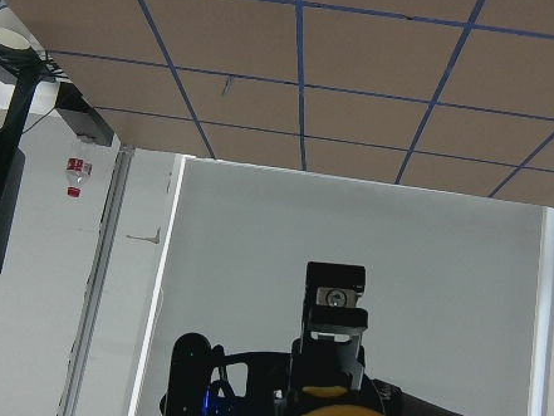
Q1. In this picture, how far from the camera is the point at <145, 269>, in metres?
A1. 1.65 metres, roughly.

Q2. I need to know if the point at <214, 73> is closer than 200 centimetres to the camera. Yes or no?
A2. Yes.

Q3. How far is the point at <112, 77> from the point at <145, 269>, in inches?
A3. 28 inches

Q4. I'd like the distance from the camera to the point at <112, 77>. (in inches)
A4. It's about 42 inches away.

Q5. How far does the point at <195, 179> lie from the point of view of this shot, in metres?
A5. The depth is 1.61 metres.

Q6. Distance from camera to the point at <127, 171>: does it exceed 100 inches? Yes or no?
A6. No.

